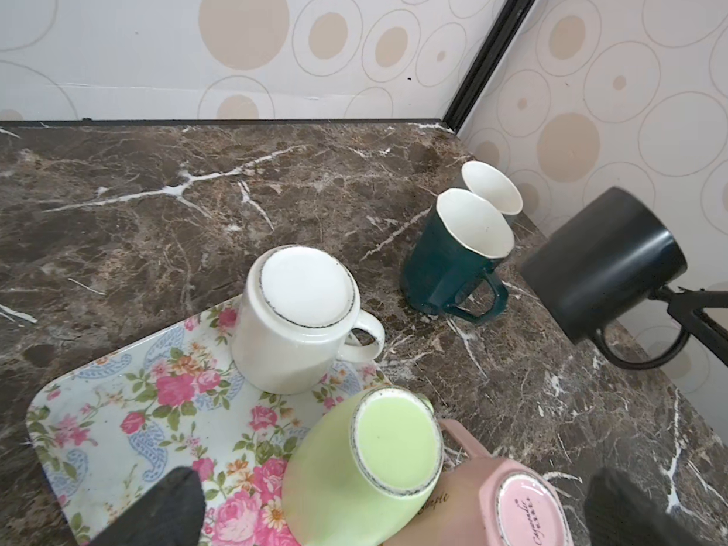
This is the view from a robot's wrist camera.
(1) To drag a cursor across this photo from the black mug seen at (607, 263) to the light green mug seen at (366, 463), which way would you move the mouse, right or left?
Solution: Left.
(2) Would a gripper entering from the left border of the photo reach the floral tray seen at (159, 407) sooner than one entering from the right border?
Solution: Yes.
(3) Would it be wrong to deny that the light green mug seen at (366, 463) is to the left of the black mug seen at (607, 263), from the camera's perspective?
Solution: Yes.
